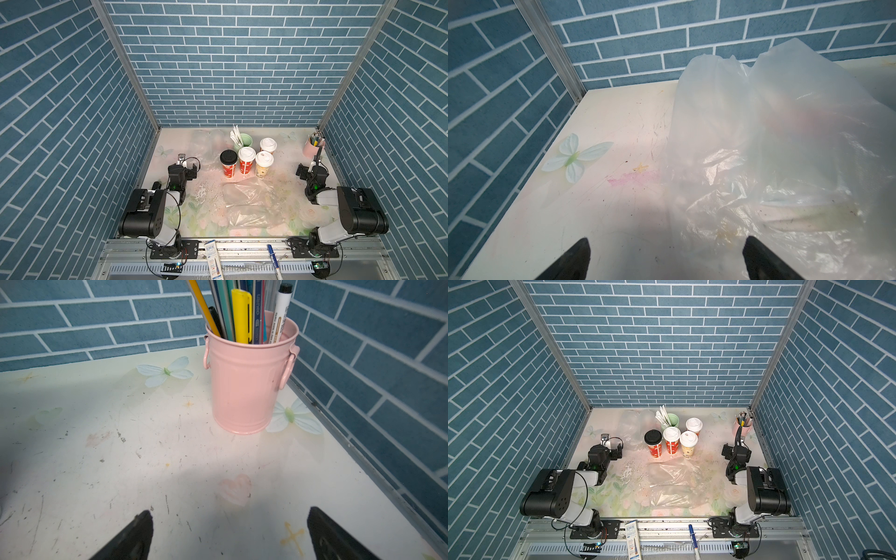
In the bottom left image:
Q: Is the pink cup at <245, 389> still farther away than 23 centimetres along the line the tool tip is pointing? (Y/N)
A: N
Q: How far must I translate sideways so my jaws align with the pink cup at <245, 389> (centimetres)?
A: right: 1.9 centimetres
